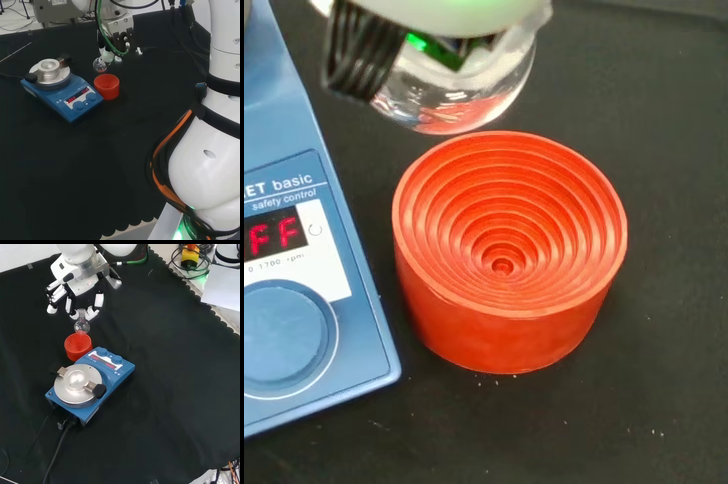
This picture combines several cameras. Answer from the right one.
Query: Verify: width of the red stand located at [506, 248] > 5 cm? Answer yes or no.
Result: yes
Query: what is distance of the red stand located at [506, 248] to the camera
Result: 283 mm
